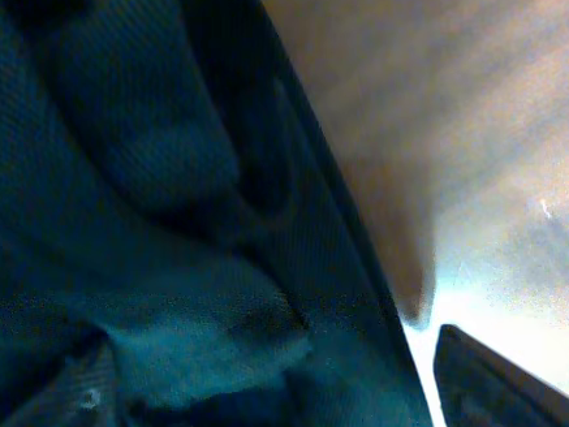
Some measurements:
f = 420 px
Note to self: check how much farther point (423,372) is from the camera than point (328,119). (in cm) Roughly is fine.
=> 3 cm
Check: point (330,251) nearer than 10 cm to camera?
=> yes
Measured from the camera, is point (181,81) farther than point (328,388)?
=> no
